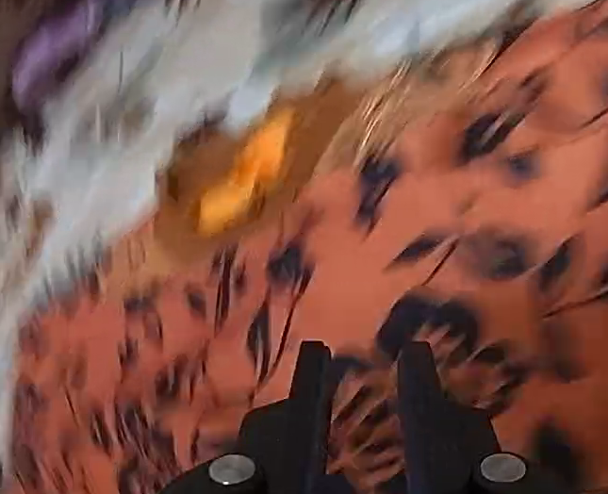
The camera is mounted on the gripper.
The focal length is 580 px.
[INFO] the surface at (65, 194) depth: 49.7cm.
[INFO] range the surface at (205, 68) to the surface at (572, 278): 32.9cm.
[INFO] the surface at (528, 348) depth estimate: 14.3cm.
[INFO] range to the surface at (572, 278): 14.2cm.
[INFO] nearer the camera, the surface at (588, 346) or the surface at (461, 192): The surface at (588, 346).
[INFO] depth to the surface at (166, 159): 36.9cm.
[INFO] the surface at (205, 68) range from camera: 40.4cm.
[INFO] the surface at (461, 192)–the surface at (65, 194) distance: 41.6cm.
